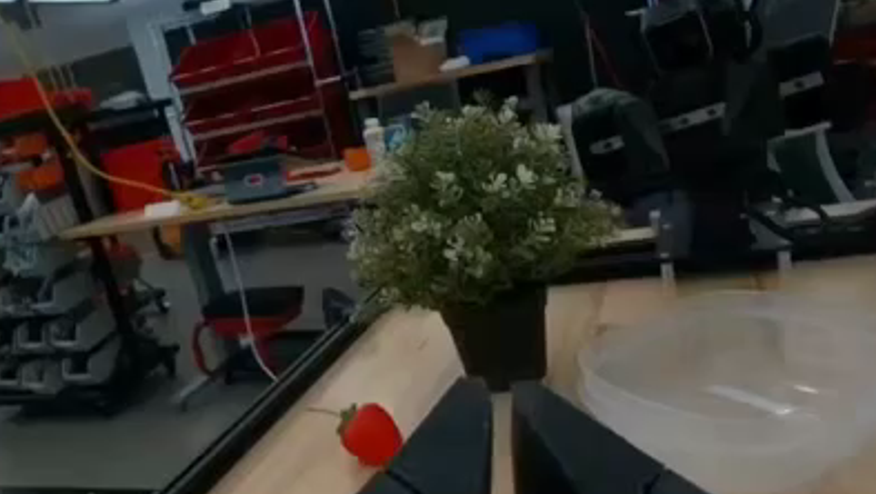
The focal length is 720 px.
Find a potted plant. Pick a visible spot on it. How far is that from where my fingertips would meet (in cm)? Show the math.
Where the fingertips would meet: pixel (500, 419), depth ≈ 11.0 cm
Potted plant: pixel (481, 219), depth ≈ 49.9 cm
Forward = object depth - fingertip depth = 49.9 - 11.0 = 38.9 cm
Right of the fingertips ≈ 2.3 cm
Down from the fingertips ≈ -7.0 cm
Distance = sqrt(forward^2 + right^2 + down^2) = sqrt(38.9^2 + 2.3^2 + (-7.0)^2) = 39.6 cm
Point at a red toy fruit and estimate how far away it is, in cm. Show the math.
Pixel: (372, 441)
Edge pixels: (349, 452), (388, 412)
Span in the image = sqrt((388 - 349)^2 + (452 - 412)^2) = 56 px
True span ≈ 3.8 cm
Depth = focal length * true span / span in the image = 720 * 3.8 / 56 = 48.9 cm
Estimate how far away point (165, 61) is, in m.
5.125
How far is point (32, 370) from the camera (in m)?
3.069
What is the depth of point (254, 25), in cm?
489.4
